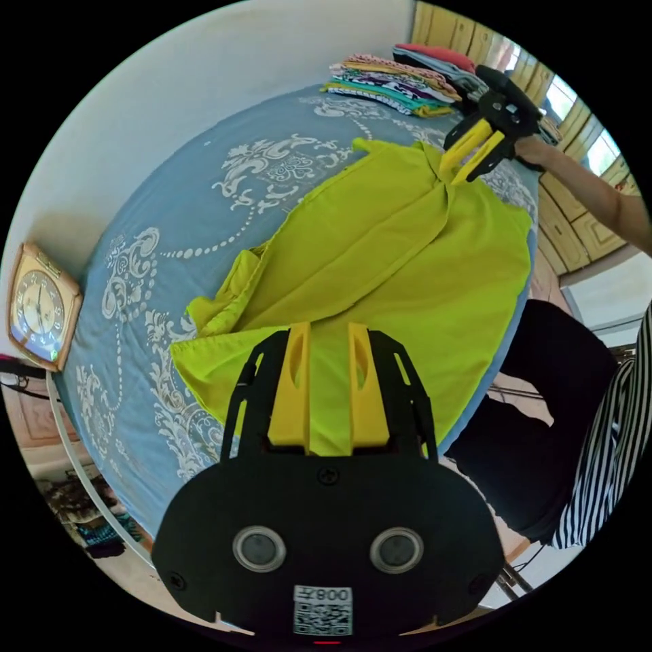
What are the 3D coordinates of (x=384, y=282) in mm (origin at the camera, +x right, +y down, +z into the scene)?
(69, -62, 230)

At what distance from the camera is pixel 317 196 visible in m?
0.253

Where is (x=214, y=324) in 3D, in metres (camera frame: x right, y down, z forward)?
(-0.135, -0.008, 0.200)

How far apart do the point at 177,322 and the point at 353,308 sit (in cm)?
26.8

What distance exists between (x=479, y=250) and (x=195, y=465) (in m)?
0.556

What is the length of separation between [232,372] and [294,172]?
0.355 m

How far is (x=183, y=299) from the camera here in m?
0.248

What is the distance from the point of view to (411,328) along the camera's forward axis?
21.6 cm

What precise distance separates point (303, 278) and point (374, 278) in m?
0.090

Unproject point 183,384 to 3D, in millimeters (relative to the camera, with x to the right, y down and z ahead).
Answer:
(-221, 80, 232)

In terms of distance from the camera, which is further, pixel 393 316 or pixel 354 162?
pixel 354 162

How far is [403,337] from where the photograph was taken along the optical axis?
214mm

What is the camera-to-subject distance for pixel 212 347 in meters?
0.197

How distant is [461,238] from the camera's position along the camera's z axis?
230mm

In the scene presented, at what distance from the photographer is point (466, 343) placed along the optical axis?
20.9 cm

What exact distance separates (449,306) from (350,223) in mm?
179

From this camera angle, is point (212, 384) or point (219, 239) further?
point (219, 239)

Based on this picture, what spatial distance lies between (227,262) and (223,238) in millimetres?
49

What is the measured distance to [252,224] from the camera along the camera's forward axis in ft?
0.863

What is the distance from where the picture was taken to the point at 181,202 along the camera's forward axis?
27.5 cm

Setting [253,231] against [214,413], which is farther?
[253,231]
